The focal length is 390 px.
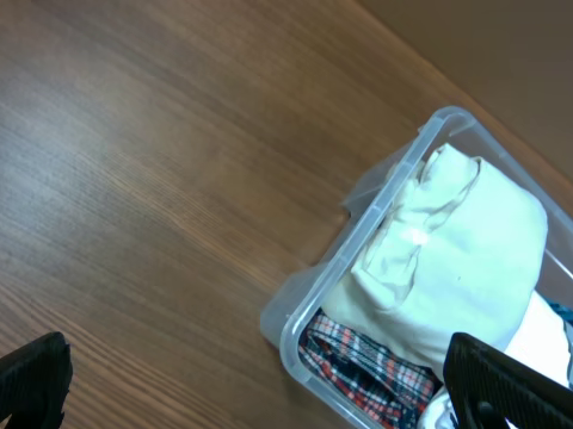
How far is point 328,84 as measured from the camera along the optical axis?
477mm

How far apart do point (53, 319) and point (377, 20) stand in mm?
517

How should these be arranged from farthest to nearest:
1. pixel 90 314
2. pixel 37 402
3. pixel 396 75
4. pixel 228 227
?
pixel 396 75 > pixel 228 227 > pixel 90 314 > pixel 37 402

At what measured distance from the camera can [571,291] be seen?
440 millimetres

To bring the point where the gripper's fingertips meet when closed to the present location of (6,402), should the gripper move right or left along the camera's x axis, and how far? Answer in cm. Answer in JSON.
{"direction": "left", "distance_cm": 4.5}

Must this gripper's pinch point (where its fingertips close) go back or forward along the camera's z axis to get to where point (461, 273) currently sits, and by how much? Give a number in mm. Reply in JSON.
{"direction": "forward", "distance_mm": 232}

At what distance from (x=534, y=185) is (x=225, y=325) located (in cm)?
32.2

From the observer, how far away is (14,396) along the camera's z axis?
0.232 ft

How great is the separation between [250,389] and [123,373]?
12.3 centimetres

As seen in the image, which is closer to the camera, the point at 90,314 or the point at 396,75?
the point at 90,314

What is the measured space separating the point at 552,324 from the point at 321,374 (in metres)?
0.220

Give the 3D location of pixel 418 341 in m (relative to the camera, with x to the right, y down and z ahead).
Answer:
(0.103, 0.100, 0.309)

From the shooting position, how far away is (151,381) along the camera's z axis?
0.352m

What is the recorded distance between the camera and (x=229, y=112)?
425mm

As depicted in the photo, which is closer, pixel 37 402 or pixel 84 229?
pixel 37 402

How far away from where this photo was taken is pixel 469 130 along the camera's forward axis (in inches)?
13.96

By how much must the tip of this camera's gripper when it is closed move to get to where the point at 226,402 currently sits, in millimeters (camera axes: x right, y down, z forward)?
(-52, 150, 278)

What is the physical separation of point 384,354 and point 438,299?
0.089 meters

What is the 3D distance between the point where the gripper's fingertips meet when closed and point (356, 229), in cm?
21.8

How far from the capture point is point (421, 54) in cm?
53.6

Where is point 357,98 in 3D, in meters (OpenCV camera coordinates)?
(0.087, -0.145, 0.488)

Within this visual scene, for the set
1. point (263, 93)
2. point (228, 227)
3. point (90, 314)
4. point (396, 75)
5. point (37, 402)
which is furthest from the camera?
point (396, 75)

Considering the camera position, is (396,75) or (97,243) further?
(396,75)

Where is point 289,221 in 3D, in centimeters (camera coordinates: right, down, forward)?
(0.3, 0.7, 42.8)

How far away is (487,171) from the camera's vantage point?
0.342m

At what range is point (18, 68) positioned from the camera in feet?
1.167

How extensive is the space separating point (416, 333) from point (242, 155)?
0.245m
